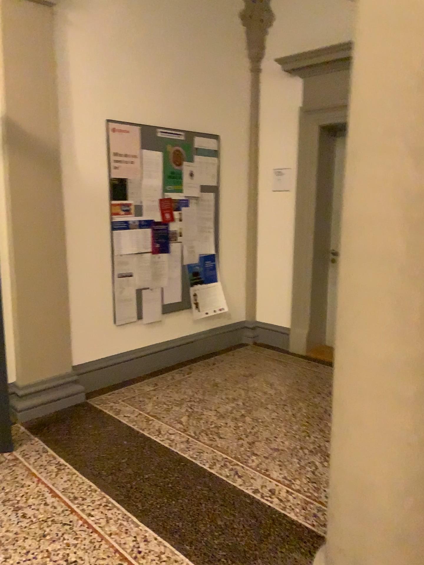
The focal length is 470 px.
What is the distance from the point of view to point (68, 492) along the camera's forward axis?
2408mm

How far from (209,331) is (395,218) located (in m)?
3.49

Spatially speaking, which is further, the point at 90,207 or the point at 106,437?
the point at 90,207

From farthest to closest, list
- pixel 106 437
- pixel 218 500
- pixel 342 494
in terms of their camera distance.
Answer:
pixel 106 437, pixel 218 500, pixel 342 494

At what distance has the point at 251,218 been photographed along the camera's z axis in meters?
4.86

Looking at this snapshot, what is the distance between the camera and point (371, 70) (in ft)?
4.17

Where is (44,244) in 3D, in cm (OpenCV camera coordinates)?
(-118, -22, 331)

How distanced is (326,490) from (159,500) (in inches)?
43.1

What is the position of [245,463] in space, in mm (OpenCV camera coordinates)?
(194, 1068, 2680)

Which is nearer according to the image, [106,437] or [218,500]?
[218,500]

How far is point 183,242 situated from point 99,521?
102 inches

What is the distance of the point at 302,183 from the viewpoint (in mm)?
4398

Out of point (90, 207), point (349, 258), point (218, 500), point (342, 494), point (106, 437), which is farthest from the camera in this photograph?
point (90, 207)

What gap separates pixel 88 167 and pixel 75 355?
4.74 ft

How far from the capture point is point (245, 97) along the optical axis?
466 centimetres

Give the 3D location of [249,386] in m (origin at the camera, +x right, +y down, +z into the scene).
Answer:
(0.31, 0.89, 3.79)

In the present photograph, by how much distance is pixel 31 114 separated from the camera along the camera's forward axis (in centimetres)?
312

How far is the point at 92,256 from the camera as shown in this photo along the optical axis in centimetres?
369

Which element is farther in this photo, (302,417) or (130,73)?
(130,73)

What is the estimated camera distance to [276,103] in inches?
178

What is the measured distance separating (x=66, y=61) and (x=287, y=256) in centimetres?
254

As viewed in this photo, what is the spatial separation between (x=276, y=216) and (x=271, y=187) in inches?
11.5

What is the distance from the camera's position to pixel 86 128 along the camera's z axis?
352cm
